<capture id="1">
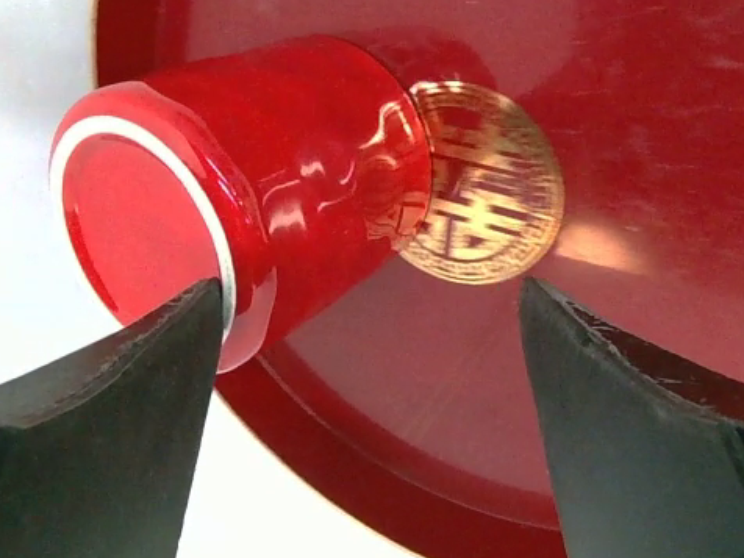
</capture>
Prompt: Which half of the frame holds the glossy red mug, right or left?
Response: left

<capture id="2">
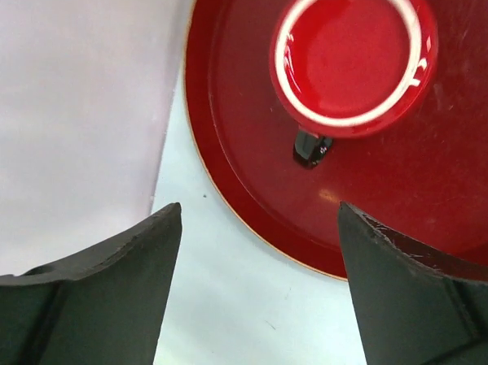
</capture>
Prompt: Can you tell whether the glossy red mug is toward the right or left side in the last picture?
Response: right

